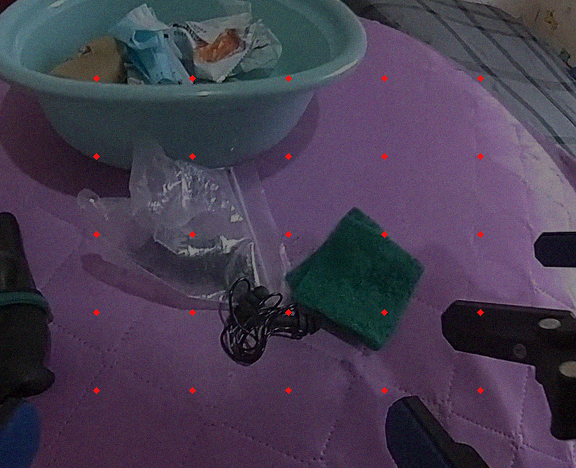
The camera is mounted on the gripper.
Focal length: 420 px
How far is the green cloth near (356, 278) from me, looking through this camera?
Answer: 9.5 inches
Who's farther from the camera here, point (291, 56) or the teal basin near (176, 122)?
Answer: Point (291, 56)
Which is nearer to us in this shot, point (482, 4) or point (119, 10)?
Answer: Point (119, 10)
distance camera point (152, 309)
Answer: 8.4 inches
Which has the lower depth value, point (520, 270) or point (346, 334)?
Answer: Point (346, 334)
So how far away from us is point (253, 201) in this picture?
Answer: 10.4 inches
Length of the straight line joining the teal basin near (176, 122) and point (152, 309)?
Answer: 4.0 inches
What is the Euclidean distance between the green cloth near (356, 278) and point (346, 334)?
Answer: 1.3 inches
